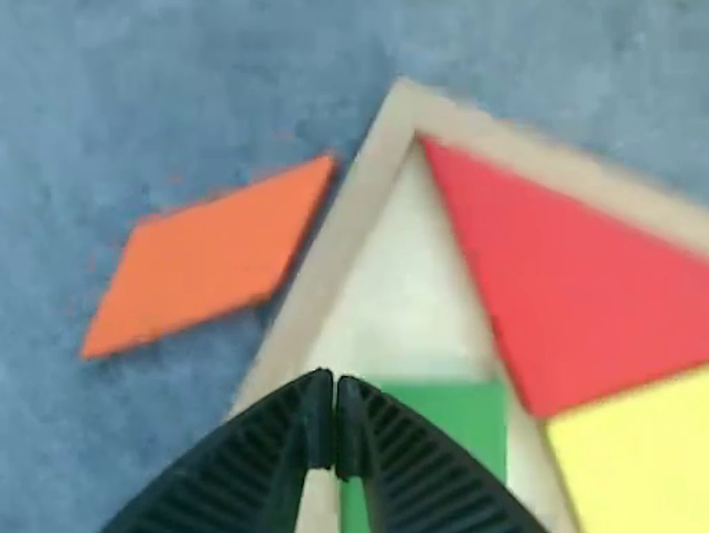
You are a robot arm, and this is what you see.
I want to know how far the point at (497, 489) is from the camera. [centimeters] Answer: around 9.2 cm
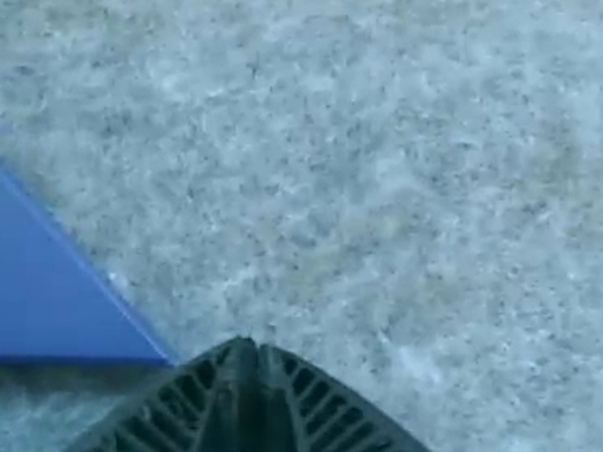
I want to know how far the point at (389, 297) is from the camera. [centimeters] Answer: around 15.9 cm
